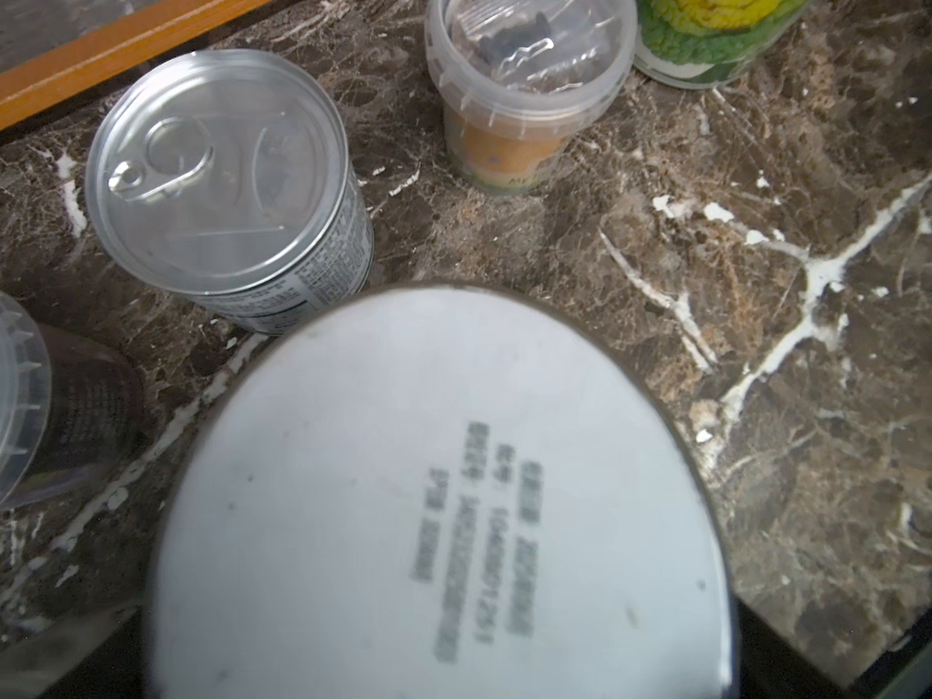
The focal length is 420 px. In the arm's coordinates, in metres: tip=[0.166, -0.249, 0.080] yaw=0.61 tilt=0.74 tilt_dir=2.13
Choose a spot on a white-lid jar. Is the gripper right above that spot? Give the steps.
White-lid jar: pixel (442, 500)
Spot straight below the gripper: (439, 502)
Offset right in the image ≈ -0.004 m
Offset up in the image ≈ 0.016 m
Image right, in the arm's axes = (cos(yaw), sin(yaw)) = (cos(0.61), sin(0.61)) = (0.820, 0.573)
Image up, in the arm's axes = (-sin(yaw), cos(yaw)) = (-0.573, 0.820)
Move = offset right × image right + offset up × image up = -0.004 × (0.820, 0.573) + 0.016 × (-0.573, 0.820) = (-0.012, 0.011) m
Target = tip + move = (0.166, -0.249) + (-0.012, 0.011) = (0.154, -0.238) m
Length of the move = √((-0.012)² + 0.011²) = 0.016 m
Lined up (within 0.02 m)? 0.016 < 0.02, so yes
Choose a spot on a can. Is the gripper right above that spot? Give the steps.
Can: pixel (221, 186)
Spot straight below the gripper: (439, 502)
Offset right in the image ≈ -0.067 m
Offset up in the image ≈ 0.091 m
Image right, in the arm's axes = (cos(yaw), sin(yaw)) = (cos(0.61), sin(0.61)) = (0.820, 0.573)
Image up, in the arm's axes = (-sin(yaw), cos(yaw)) = (-0.573, 0.820)
Move = offset right × image right + offset up × image up = -0.067 × (0.820, 0.573) + 0.091 × (-0.573, 0.820) = (-0.107, 0.036) m
Target = tip + move = (0.166, -0.249) + (-0.107, 0.036) = (0.059, -0.213) m
Length of the move = √((-0.107)² + 0.036²) = 0.113 m
Lined up (within 0.02 m)? 0.113 ≥ 0.02, so no
